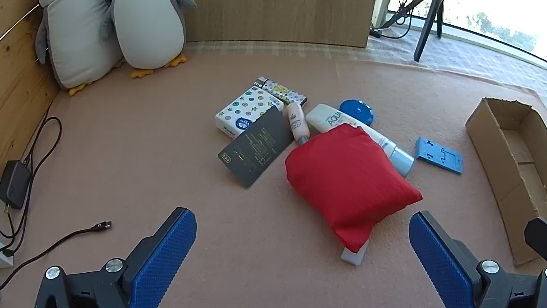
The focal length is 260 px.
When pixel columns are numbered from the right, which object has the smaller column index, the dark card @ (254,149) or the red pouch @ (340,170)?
the red pouch

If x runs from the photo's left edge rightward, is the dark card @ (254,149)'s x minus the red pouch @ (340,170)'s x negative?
yes

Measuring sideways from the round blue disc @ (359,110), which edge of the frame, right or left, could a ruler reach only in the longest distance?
left

